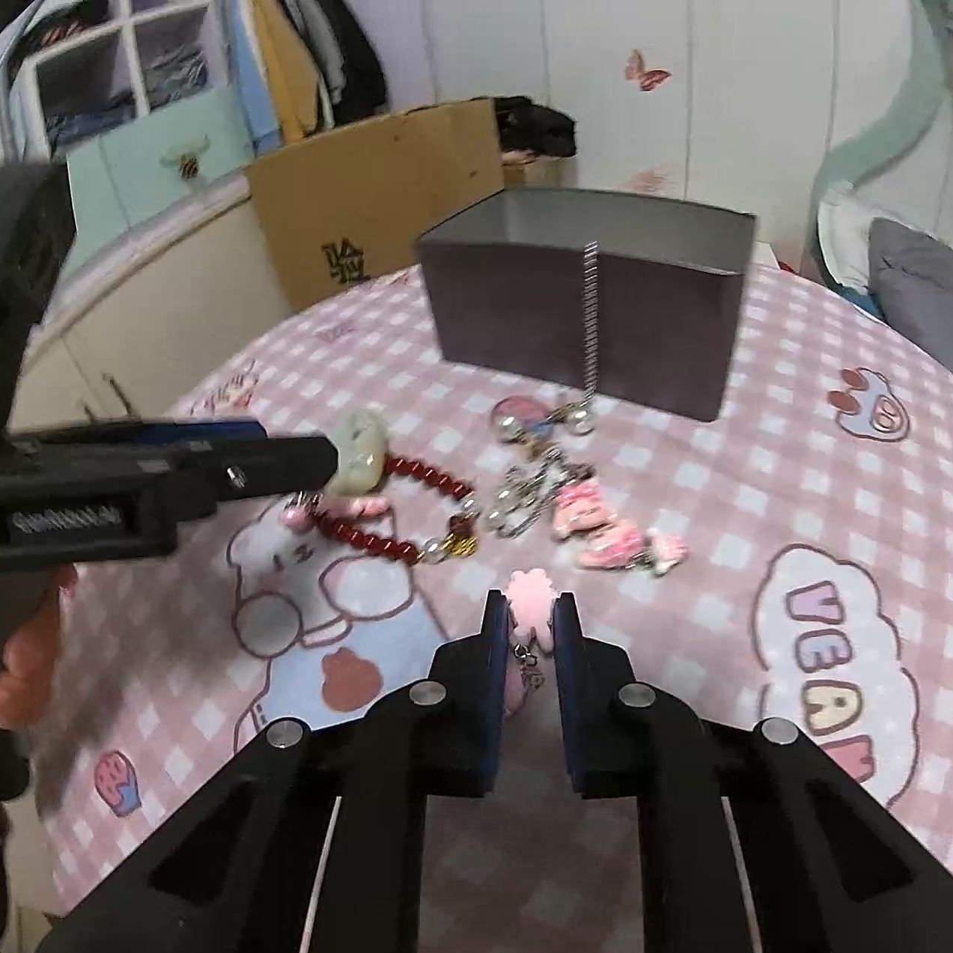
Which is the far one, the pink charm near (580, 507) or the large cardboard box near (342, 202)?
Comparing the large cardboard box near (342, 202) and the pink charm near (580, 507), the more distant object is the large cardboard box.
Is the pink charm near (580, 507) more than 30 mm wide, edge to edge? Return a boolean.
false
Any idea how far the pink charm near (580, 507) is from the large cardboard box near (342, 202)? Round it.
In the real scene, the pink charm near (580, 507) and the large cardboard box near (342, 202) are separated by 32 in, point to point.
